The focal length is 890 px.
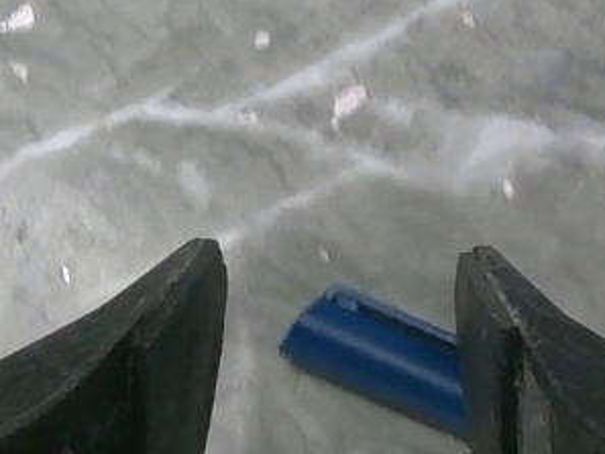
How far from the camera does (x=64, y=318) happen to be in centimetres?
17.2

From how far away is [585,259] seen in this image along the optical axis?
148 millimetres

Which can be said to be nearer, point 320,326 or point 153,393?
point 153,393

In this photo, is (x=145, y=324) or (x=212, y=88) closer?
(x=145, y=324)

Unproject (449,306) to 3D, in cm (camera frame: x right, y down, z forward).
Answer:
(2.6, 1.4, 15.4)

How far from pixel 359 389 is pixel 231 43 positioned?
0.218 ft

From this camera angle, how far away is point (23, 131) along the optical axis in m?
0.174

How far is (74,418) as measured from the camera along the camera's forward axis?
0.086 meters

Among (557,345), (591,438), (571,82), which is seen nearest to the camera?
(591,438)

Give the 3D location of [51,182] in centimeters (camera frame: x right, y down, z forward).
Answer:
(-4.7, -0.9, 17.3)

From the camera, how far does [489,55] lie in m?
0.151

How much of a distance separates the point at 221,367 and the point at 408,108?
5.8 cm

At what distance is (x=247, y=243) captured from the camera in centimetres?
16.3

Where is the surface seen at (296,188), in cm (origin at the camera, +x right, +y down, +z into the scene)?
(-0.1, -0.7, 16.1)

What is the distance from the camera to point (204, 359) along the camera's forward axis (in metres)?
0.145

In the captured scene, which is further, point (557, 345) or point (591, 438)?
point (557, 345)

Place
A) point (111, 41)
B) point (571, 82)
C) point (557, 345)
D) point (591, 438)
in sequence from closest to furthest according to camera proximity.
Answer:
point (591, 438) < point (557, 345) < point (571, 82) < point (111, 41)

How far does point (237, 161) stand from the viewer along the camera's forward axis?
6.43 inches

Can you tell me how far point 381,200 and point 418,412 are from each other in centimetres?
3.7

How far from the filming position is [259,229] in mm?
162

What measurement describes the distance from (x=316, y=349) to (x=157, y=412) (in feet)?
0.141
